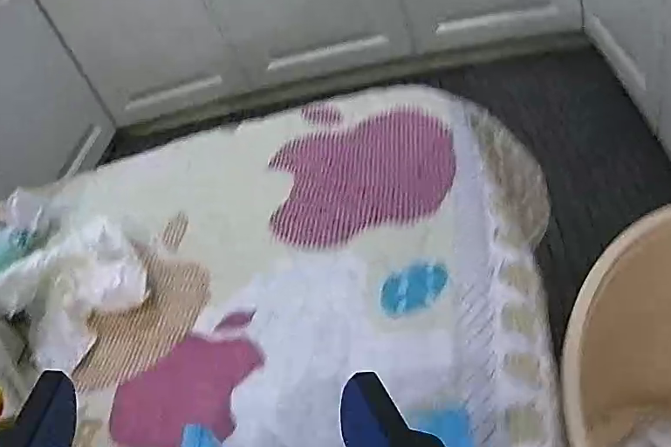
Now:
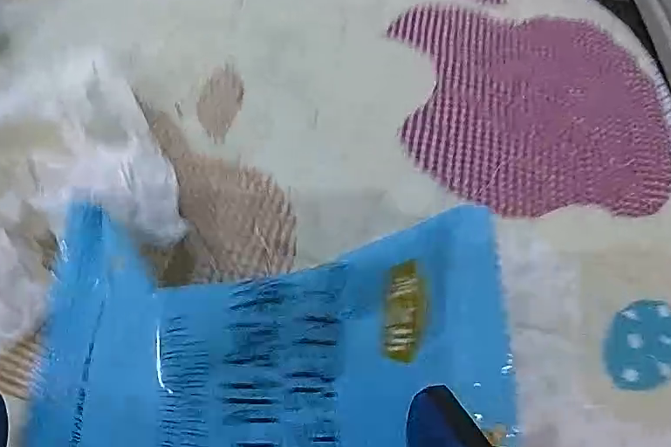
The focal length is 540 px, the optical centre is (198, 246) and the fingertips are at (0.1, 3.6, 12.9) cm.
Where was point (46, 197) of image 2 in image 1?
[82, 291]
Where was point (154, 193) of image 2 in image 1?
[133, 279]
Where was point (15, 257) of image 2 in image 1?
[72, 326]
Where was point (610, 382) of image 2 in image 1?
[385, 315]
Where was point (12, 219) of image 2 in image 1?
[69, 305]
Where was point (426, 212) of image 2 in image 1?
[282, 258]
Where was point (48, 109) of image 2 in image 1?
[79, 250]
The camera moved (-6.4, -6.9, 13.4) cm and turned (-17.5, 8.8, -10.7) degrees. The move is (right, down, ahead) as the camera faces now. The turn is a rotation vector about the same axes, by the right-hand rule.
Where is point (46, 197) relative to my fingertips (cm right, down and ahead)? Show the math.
In image 1: (82, 291)
Lens distortion: small
Corrected for the turn = (82, 291) rotated by (17.5, -8.8, 10.7) degrees = (-4, 90)
Disparity in y = 90 − 197 = -107 px
Pixels from centre = 90 − 246 = -156 px
Depth = (focal length × move down − pixels from centre × move ahead) ÷ disparity = (540 × (-6.9) − (-156) × 13.4) ÷ (-107) = (-3726 − (-2090.4)) ÷ (-107) = -1635.6 ÷ (-107) = 15.3 cm
Right of the camera = (x − centre x) × depth ÷ focal length = (46 − 198) × 15.3 ÷ 540 = -4.3 cm
Down from the camera = (y − centre y) × depth ÷ focal length = (197 − 246) × 15.3 ÷ 540 = -1.4 cm
From the fingertips = (right, down, depth) − fingertips = (-4.3, -1.4, 15.3) − (0.1, 3.6, 12.9) = (-4.4, -5.0, 2.4) cm
Would closing now pinch that exact spot? no
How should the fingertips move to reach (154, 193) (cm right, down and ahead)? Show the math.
In image 1: (133, 279)
Lens distortion: small
Corrected for the turn = (133, 279) rotated by (17.5, -8.8, 10.7) degrees = (54, 88)
Disparity in y = 88 − 193 = -105 px
Pixels from centre = 88 − 246 = -158 px
Depth = (focal length × move down − pixels from centre × move ahead) ÷ disparity = (540 × (-6.9) − (-158) × 13.4) ÷ (-105) = (-3726 − (-2117.2)) ÷ (-105) = -1608.8 ÷ (-105) = 15.3 cm
Right of the camera = (x − centre x) × depth ÷ focal length = (154 − 198) × 15.3 ÷ 540 = -1.2 cm
Down from the camera = (y − centre y) × depth ÷ focal length = (193 − 246) × 15.3 ÷ 540 = -1.5 cm
From the fingertips = (right, down, depth) − fingertips = (-1.2, -1.5, 15.3) − (0.1, 3.6, 12.9) = (-1.3, -5.1, 2.4) cm
Would closing now pinch that exact spot? no
